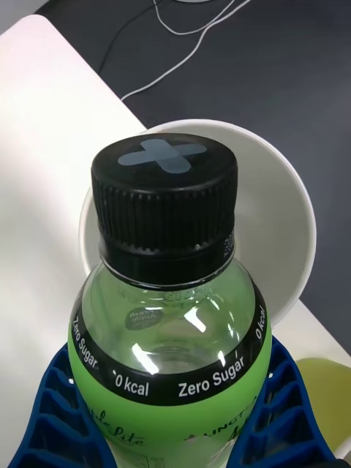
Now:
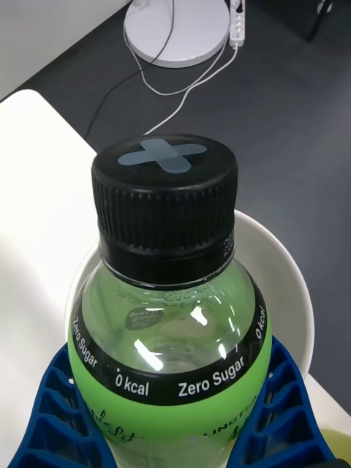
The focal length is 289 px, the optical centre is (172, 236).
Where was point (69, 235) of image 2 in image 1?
[82, 170]
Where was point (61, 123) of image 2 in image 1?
[71, 53]
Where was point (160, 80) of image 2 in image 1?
[176, 16]
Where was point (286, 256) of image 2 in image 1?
[297, 177]
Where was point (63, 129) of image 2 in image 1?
[74, 60]
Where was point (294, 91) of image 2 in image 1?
[322, 32]
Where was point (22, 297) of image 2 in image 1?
[37, 228]
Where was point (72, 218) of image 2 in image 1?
[84, 153]
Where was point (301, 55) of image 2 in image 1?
out of view
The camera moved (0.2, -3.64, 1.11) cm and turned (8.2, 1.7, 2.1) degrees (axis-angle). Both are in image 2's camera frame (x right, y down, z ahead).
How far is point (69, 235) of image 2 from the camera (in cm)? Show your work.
Same point in image 1: (82, 170)
Lens distortion: small
Corrected for the turn = (82, 170) rotated by (-8.2, -1.7, -2.1) degrees = (73, 215)
Disparity in y = 215 - 235 = -20 px
Pixels from centre = 215 - 236 = -21 px
Depth = (focal length · move down - pixels from centre · move ahead) / disparity = (289 · (-3.64) - (-21) · 1.11) / (-20) = (-1051.96 - (-23.31)) / (-20) = -1028.65 / (-20) = 51.4 cm
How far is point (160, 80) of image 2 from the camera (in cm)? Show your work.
Same point in image 1: (176, 16)
Lens distortion: too large to triangulate
Depth by eye ≈ 150.8 cm
